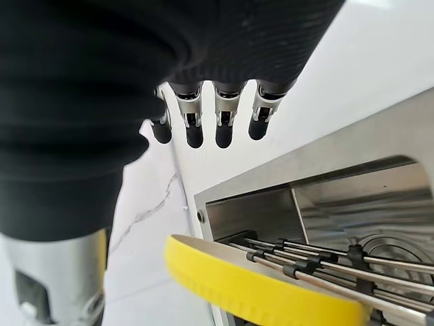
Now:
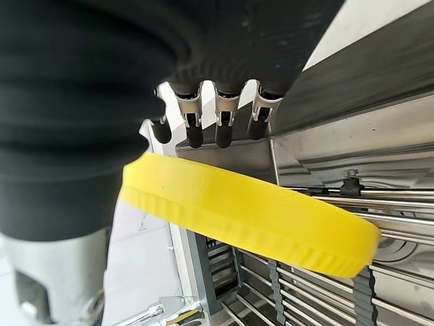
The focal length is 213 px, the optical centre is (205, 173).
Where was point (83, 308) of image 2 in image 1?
on the gripper
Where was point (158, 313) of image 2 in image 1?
out of view
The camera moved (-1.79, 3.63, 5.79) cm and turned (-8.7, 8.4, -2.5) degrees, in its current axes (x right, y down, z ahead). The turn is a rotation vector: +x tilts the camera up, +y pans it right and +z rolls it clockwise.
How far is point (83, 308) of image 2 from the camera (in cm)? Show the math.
Match in image 1: it moves with the camera, so can't triangulate
Depth by eye ≈ 6.3 cm
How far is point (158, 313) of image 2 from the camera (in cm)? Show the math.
Match in image 1: out of view, so can't triangulate
Depth by eye ≈ 47.7 cm
